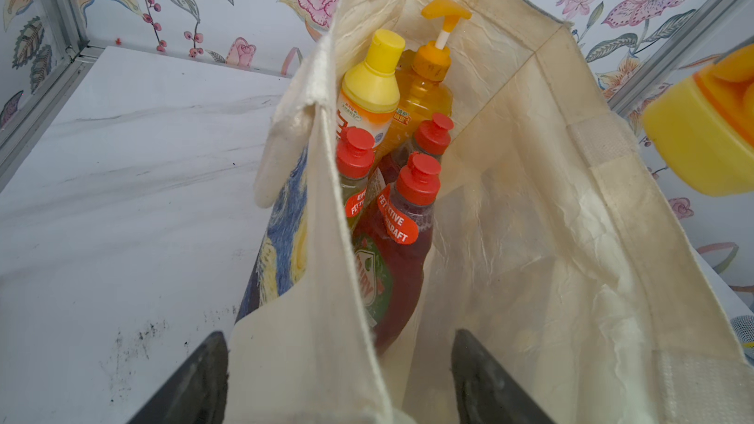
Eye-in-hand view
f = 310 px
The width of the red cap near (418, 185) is 0.03 m.
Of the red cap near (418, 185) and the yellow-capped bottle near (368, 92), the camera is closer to the red cap.
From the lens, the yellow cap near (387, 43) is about 0.25 m away.
